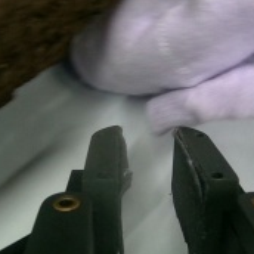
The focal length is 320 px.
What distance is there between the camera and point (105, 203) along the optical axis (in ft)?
0.241

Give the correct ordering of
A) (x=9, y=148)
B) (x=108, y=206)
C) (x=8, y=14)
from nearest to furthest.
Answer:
(x=108, y=206) < (x=8, y=14) < (x=9, y=148)

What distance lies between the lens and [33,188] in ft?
0.372

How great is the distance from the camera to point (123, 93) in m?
0.127

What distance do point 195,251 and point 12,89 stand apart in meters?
0.084

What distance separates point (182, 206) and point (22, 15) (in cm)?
7.6

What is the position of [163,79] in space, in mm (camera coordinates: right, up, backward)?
(11, 15, -98)

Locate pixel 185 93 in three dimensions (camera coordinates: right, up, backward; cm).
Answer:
(1.8, 1.0, -10.1)

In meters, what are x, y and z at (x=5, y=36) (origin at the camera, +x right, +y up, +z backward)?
(-0.039, 0.029, -0.101)

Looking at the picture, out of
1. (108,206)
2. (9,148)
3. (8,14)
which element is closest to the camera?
(108,206)

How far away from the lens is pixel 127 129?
120 mm

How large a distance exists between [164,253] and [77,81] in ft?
0.239

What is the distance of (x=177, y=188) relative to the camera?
95mm

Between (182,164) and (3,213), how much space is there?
0.065 metres

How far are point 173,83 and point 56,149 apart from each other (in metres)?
0.050

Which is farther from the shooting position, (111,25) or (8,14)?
(111,25)

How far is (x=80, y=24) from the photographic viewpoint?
0.123m

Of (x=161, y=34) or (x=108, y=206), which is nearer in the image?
(x=108, y=206)

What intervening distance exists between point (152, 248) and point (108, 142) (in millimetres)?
44

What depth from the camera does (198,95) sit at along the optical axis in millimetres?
99

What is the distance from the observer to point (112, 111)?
126 millimetres

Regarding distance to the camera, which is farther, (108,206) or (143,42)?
(143,42)

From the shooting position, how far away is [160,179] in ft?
0.379
